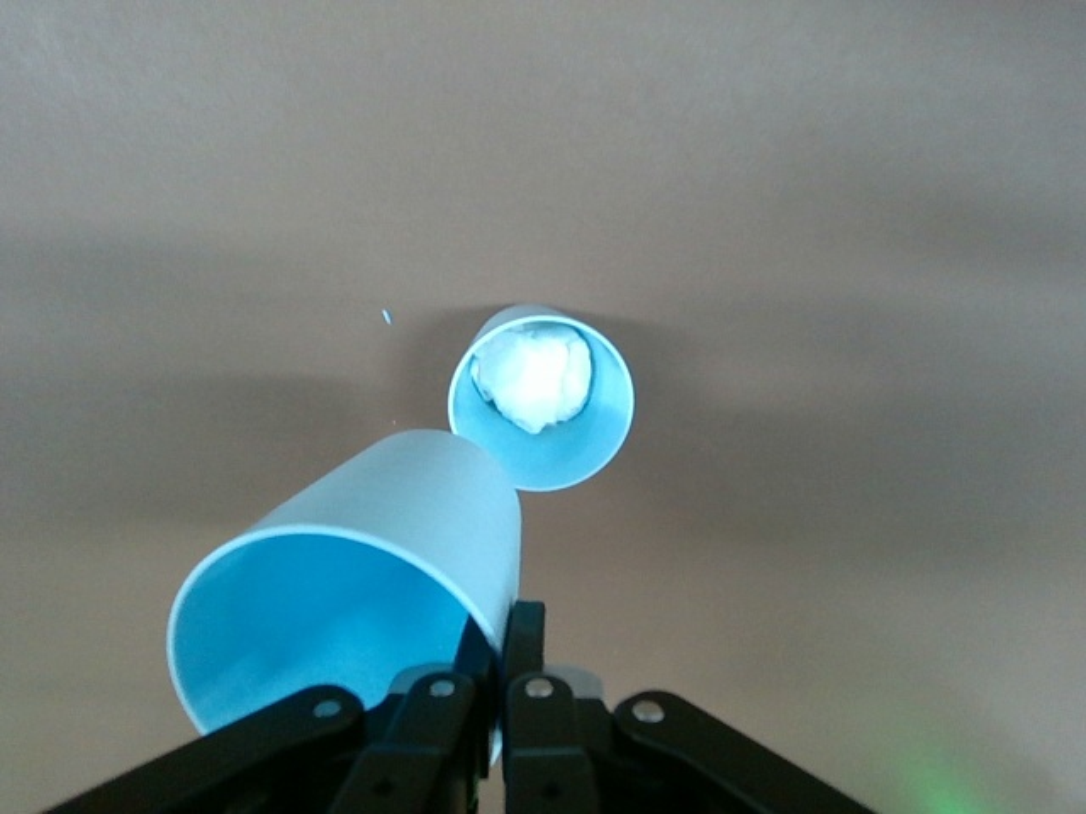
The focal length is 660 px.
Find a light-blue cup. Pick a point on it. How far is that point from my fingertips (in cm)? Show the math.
Where the fingertips would meet: pixel (507, 662), depth ≈ 16.4 cm
Light-blue cup: pixel (352, 589), depth ≈ 20.3 cm
Ahead = object depth - fingertip depth = 20.3 - 16.4 = 3.9 cm
Right of the fingertips ≈ -5.0 cm
Down from the fingertips ≈ -0.8 cm
Straight-line distance = √(ahead² + right² + down²) = √(3.9² + (-5.0)² + (-0.8)²) = 6.4 cm
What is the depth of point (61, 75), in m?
0.284
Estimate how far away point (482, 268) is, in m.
0.329
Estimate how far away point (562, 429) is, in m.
0.317
